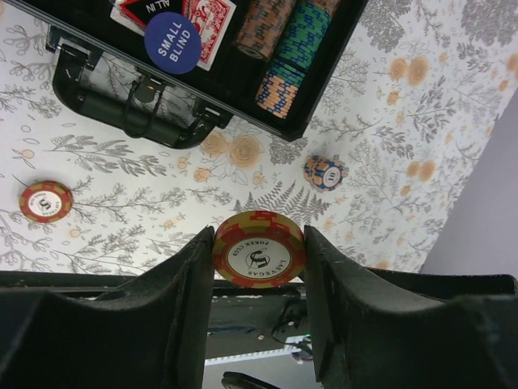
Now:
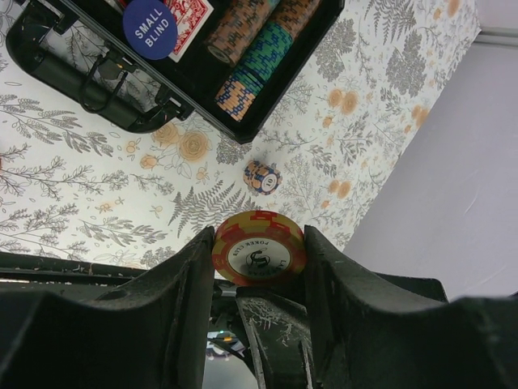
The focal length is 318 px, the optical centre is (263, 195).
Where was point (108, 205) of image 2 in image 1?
[171, 222]
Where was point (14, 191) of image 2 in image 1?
[87, 220]
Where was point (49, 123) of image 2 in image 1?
[105, 154]
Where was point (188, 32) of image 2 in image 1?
[213, 37]
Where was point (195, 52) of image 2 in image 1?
[225, 55]
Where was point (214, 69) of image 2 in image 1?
[249, 68]
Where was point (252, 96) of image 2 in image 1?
[294, 88]
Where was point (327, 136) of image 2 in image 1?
[395, 114]
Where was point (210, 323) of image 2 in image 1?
[292, 328]
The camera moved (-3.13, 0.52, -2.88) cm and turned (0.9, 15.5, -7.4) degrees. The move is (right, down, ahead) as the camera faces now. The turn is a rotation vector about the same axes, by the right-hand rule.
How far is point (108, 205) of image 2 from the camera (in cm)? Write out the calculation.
In image 1: (171, 222)
Lens distortion: small
Corrected for the turn = (171, 222) rotated by (-0.9, -15.5, 7.4) degrees = (64, 211)
Disparity in x = 64 - 108 = -44 px
Pixels from centre = 64 - 263 = -199 px
Depth = (focal length * move right - pixels from centre * move ahead) / disparity = (318 * (-3.13) - (-199) * (-2.88)) / (-44) = (-995.34 - 573.12) / (-44) = -1568.46 / (-44) = 35.6 cm
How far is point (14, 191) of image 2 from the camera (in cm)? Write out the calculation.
In image 1: (87, 220)
Lens distortion: small
Corrected for the turn = (87, 220) rotated by (-0.9, -15.5, 7.4) degrees = (-52, 197)
Disparity in x = -52 - 14 = -66 px
Pixels from centre = -52 - 263 = -315 px
Depth = (focal length * move right - pixels from centre * move ahead) / disparity = (318 * (-3.13) - (-315) * (-2.88)) / (-66) = (-995.34 - 907.2) / (-66) = -1902.54 / (-66) = 28.8 cm
